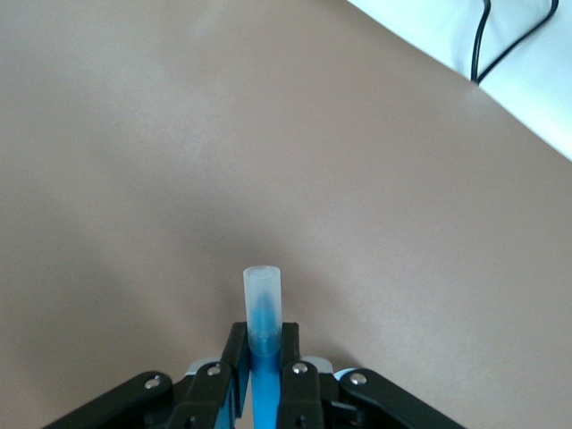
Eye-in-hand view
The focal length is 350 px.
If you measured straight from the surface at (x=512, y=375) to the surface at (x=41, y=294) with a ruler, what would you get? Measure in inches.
19.4

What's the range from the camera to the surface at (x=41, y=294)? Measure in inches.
15.2

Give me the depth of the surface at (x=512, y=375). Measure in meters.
0.313

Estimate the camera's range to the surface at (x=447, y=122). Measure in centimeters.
36.6

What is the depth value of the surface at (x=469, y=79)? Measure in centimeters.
38.0

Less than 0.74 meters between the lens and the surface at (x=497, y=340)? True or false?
true

